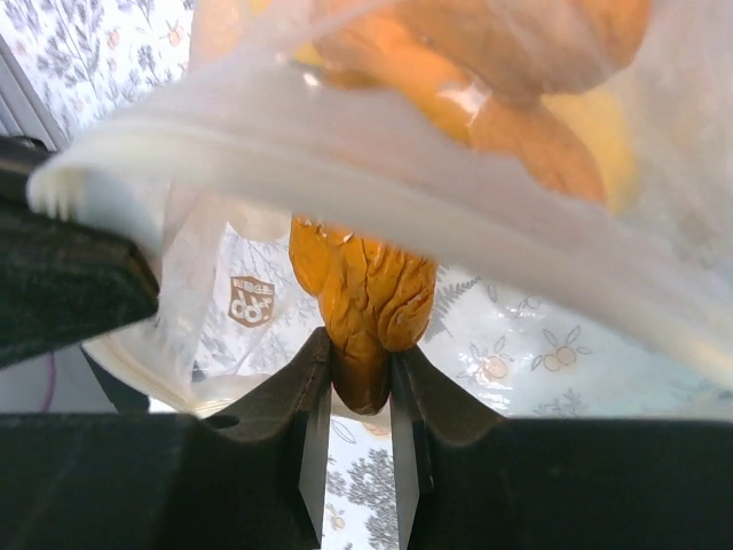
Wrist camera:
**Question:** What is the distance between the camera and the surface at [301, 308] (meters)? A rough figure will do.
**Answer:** About 0.30 meters

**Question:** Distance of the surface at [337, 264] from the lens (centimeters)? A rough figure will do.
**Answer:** About 11 centimeters

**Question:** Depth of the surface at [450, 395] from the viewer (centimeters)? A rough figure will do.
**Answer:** About 9 centimeters

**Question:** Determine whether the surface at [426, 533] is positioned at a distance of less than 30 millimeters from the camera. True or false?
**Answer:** False

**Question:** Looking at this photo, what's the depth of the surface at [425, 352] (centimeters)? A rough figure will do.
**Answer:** About 26 centimeters

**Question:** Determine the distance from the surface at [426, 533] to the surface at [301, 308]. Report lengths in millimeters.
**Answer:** About 234 millimeters

